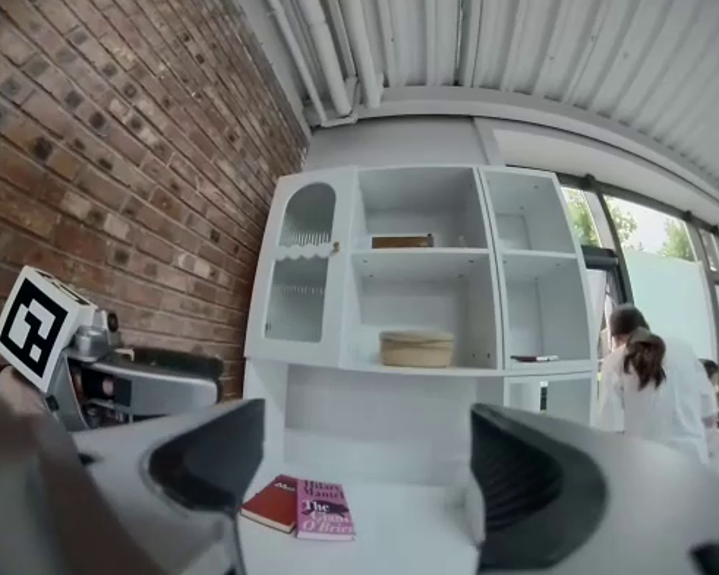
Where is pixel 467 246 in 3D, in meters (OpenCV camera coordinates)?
(0.382, -0.149, 0.727)

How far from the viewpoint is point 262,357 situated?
0.568 metres

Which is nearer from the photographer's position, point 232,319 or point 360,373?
point 232,319

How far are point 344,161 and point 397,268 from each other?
0.828m

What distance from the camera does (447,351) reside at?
21.43 inches

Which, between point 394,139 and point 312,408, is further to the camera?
point 394,139

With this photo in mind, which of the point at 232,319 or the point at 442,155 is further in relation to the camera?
the point at 442,155

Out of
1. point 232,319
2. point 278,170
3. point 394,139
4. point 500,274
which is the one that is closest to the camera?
point 500,274

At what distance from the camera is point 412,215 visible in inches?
35.04

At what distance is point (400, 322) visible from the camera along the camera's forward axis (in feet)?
2.552

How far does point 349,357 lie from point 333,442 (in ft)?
1.557

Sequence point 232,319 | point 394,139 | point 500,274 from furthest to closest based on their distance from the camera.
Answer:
1. point 394,139
2. point 232,319
3. point 500,274

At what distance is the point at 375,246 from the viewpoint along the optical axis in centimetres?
66.5

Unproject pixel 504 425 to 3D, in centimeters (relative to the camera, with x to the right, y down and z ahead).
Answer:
(5.0, 4.7, 5.9)

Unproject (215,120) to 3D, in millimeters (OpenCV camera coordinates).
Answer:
(-468, -544, 556)

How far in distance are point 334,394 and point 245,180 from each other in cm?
89.2

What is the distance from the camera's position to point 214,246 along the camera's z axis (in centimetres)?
62.3

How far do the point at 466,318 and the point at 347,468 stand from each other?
75.1 cm

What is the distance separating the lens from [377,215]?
0.921 meters

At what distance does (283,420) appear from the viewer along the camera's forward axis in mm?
735

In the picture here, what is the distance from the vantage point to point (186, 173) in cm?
49.4

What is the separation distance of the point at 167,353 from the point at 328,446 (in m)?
0.811

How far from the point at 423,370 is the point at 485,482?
46.2cm
